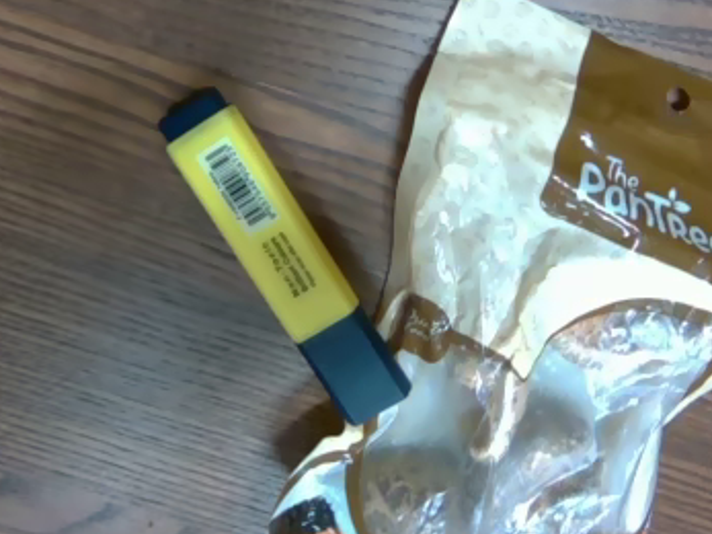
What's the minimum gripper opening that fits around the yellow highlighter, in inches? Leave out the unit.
1.0

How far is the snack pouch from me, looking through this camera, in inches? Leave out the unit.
7.9

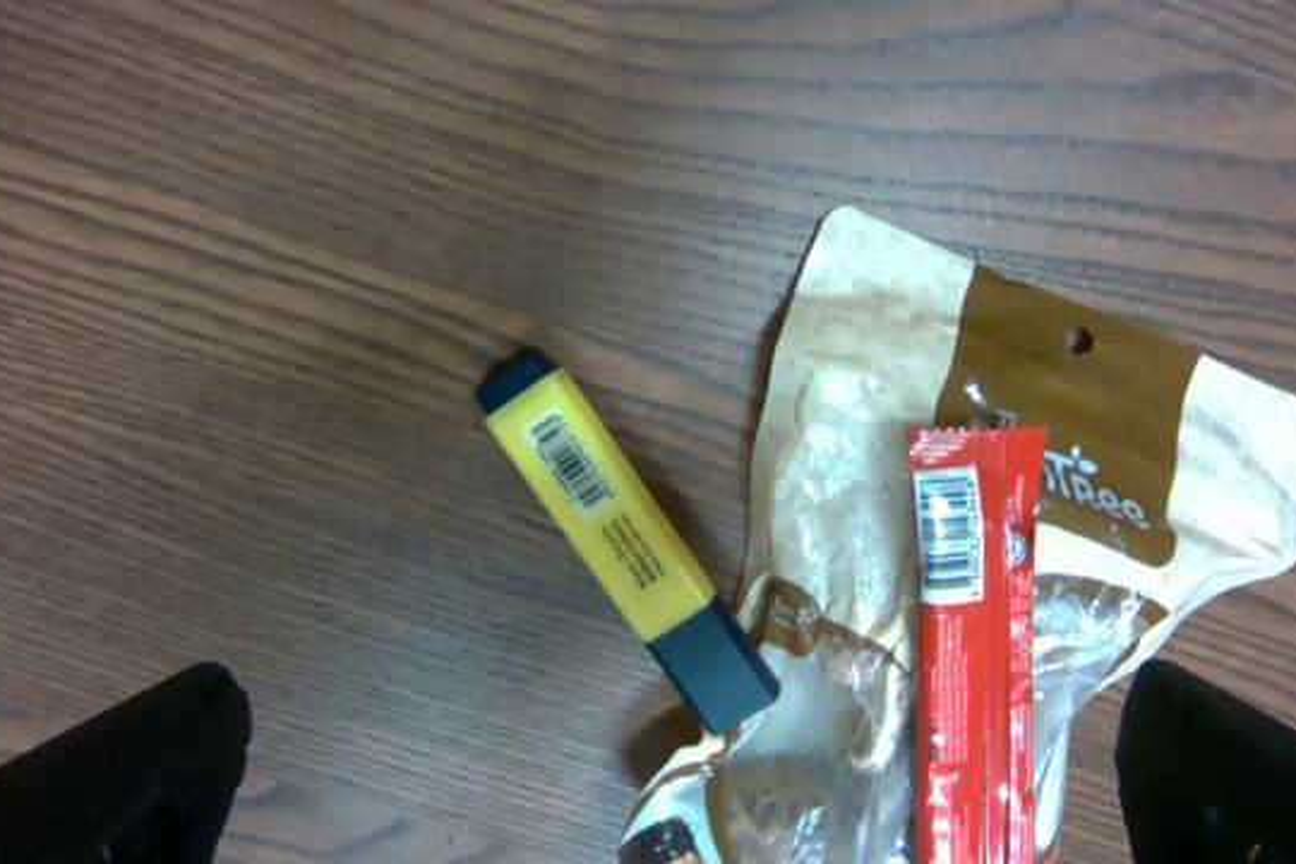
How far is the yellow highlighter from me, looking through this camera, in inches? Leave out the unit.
8.1

